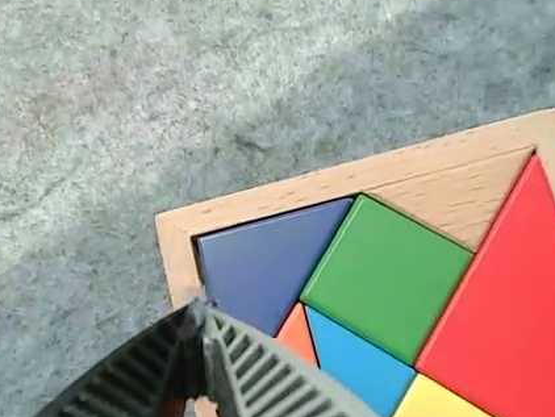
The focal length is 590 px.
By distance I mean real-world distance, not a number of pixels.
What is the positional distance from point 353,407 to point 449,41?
132 mm

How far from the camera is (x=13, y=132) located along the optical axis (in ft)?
0.650

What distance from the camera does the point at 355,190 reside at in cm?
17.3

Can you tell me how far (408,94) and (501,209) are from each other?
0.149 ft

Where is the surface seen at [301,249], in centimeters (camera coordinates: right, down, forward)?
(0.7, 1.2, 17.0)

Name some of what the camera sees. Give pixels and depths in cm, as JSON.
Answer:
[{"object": "green square", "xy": [388, 276], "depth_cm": 16.5}, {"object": "small orange triangle", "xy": [299, 336], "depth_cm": 16.5}, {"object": "large red triangle", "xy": [533, 313], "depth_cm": 16.0}, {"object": "square wooden tray", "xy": [263, 205], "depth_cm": 17.5}, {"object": "small light-blue triangle", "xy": [362, 366], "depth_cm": 16.1}]

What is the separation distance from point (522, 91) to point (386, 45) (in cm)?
4.3

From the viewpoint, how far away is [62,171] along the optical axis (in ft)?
0.634

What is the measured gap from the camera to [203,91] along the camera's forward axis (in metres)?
0.194

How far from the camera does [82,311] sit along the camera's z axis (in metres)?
0.182

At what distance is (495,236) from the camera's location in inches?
6.50

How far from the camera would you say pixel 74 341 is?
18.0 cm

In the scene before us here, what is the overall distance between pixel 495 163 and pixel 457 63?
36 millimetres

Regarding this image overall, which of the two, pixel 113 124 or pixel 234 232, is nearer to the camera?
pixel 234 232

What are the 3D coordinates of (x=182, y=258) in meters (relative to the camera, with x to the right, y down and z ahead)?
(-0.028, 0.015, 0.174)

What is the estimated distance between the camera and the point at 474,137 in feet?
0.567

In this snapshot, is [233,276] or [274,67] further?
[274,67]
